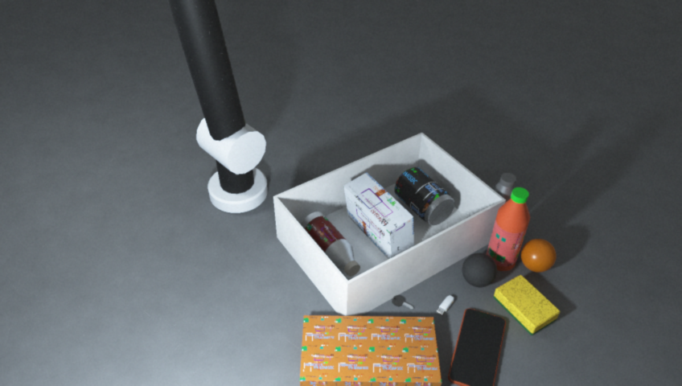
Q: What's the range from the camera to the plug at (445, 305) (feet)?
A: Around 3.7ft.
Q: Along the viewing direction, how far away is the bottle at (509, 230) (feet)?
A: 3.7ft, roughly.
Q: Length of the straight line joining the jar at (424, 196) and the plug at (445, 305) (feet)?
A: 0.8ft
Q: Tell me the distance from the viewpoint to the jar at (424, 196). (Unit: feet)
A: The depth is 4.1ft.
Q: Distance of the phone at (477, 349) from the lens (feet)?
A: 3.5ft or so.
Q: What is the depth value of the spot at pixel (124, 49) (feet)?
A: About 6.0ft from the camera.
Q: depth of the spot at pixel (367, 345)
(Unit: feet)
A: Depth: 3.4ft.
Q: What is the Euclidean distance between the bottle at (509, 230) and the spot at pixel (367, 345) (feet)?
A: Just about 1.1ft.
